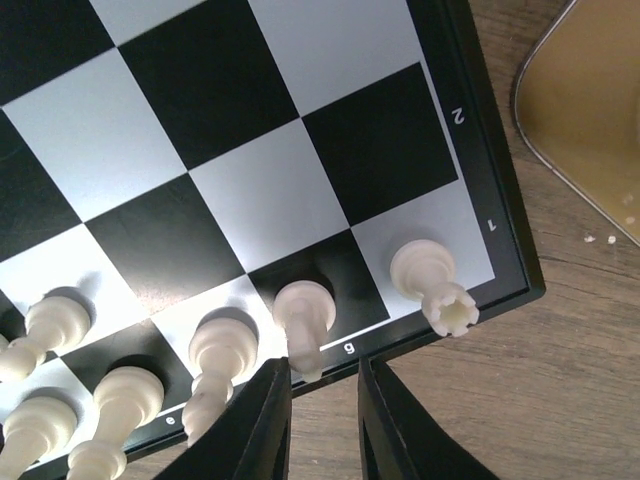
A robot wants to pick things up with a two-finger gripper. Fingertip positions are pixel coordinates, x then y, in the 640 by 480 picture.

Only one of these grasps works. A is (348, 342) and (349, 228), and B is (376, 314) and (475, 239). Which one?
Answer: B

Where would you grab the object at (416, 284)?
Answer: [[335, 219], [507, 322]]

